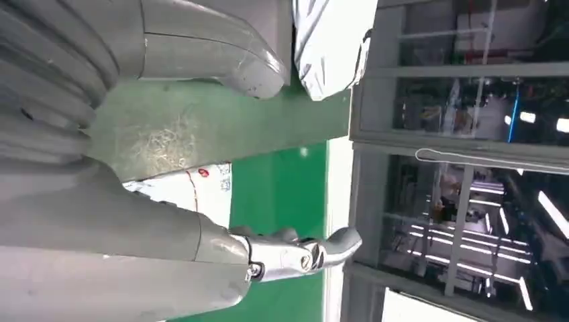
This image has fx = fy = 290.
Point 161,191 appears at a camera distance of 37.0 centimeters.
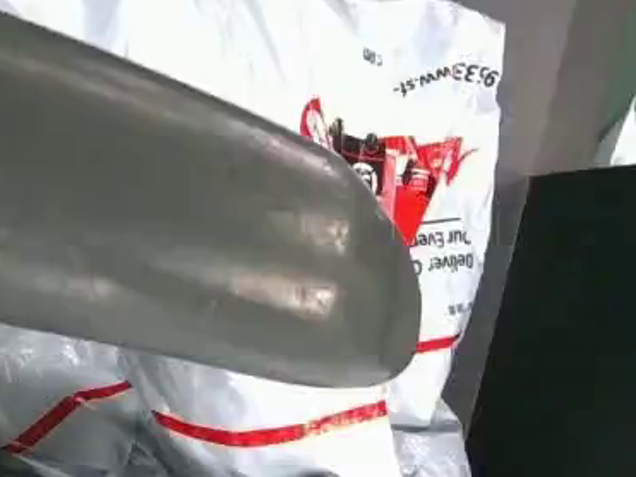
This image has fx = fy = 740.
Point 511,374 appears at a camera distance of 30.2 centimeters.
